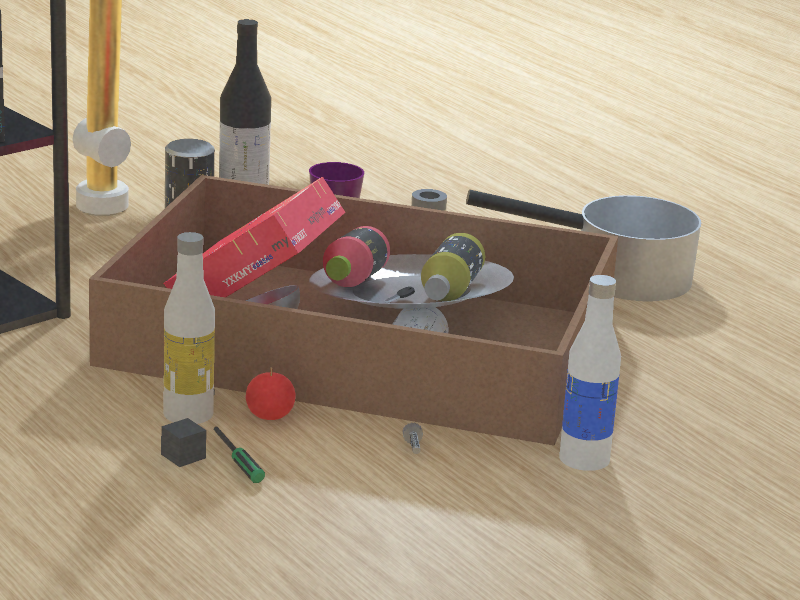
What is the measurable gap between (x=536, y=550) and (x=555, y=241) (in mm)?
654

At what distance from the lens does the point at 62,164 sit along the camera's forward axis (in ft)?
8.344

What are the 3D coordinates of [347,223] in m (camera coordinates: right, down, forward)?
(-0.074, -0.107, 2.771)

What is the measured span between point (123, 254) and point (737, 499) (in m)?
0.837

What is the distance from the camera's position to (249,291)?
2.738 metres

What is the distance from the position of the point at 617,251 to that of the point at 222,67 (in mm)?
1168

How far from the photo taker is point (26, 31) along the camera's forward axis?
3818mm

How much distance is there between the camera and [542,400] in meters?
2.357

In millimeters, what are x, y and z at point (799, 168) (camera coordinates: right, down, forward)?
(673, -221, 3333)

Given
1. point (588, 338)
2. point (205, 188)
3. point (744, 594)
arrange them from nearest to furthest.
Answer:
point (744, 594), point (588, 338), point (205, 188)

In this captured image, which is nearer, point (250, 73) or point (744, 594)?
point (744, 594)

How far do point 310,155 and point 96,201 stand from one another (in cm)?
44.2

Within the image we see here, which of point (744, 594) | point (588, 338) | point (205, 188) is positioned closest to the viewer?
point (744, 594)

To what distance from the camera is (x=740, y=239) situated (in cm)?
302.2

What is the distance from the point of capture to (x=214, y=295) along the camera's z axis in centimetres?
247.0

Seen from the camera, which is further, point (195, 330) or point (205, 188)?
point (205, 188)

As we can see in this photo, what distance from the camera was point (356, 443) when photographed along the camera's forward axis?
2.355 meters

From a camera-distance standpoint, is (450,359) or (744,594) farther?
(450,359)

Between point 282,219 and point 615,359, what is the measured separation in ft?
1.498

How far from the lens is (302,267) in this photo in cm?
281.6

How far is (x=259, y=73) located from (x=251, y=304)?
60.3cm

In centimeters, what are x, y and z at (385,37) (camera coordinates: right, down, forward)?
(-2.9, -51.9, 391.0)

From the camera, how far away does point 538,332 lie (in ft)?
8.741
